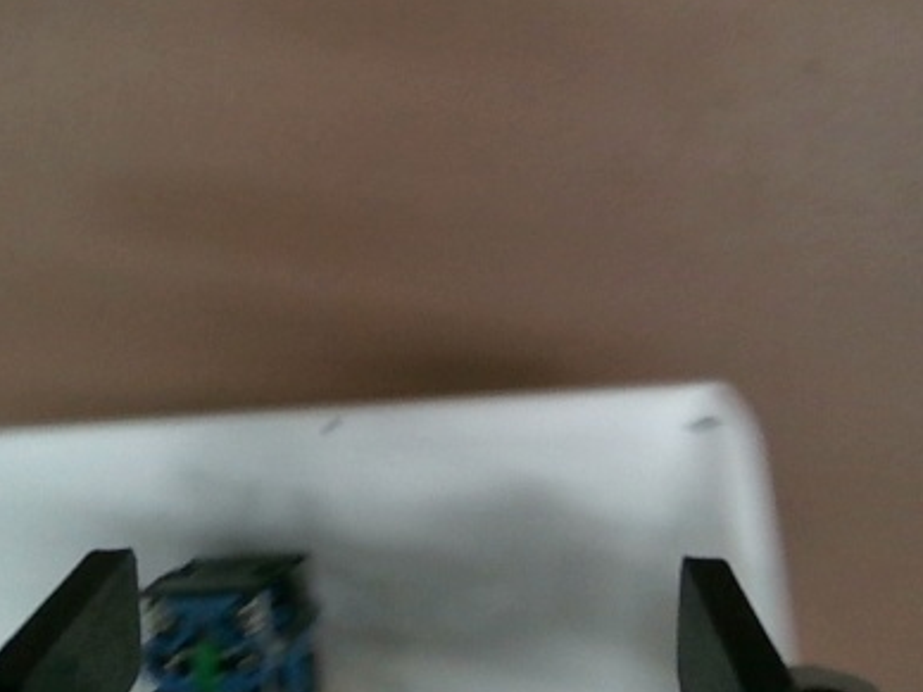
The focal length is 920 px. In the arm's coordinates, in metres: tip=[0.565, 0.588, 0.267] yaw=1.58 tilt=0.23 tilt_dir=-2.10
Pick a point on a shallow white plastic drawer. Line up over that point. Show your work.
Shallow white plastic drawer: at (522, 543)
Spot straight below the gripper: (480, 483)
Gap right in the picture ≈ 0.010 m
Gap up in the picture ≈ -0.016 m
Picture right, in the arm's axes = (cos(yaw), sin(yaw)) = (cos(1.58), sin(1.58)) = (-0.009, 1.000)
Picture up, in the arm's axes = (-sin(yaw), cos(yaw)) = (-1.000, -0.009)
Move = gap right × picture right + gap up × picture up = 0.010 × (-0.009, 1.000) + (-0.016) × (-1.000, -0.009) = (0.016, 0.010) m
Goal = tip + move = (0.565, 0.588) + (0.016, 0.010) = (0.581, 0.598) m
Distance to move = √(0.016² + 0.010²) = 0.019 m
Lined up to begin with (within 0.02 m)? 0.019 < 0.02, so yes
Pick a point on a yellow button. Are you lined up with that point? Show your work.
Yellow button: at (231, 650)
Spot straight below the gripper: (480, 483)
Gap right in the picture ≈ -0.059 m
Gap up in the picture ≈ -0.039 m
Picture right, in the arm's axes = (cos(yaw), sin(yaw)) = (cos(1.58), sin(1.58)) = (-0.009, 1.000)
Picture up, in the arm's axes = (-sin(yaw), cos(yaw)) = (-1.000, -0.009)
Move = gap right × picture right + gap up × picture up = -0.059 × (-0.009, 1.000) + (-0.039) × (-1.000, -0.009) = (0.040, -0.059) m
Goal = tip + move = (0.565, 0.588) + (0.040, -0.059) = (0.605, 0.529) m
Distance to move = √(0.040² + (-0.059)²) = 0.071 m
Lined up (within 0.02 m)? 0.071 ≥ 0.02, so no
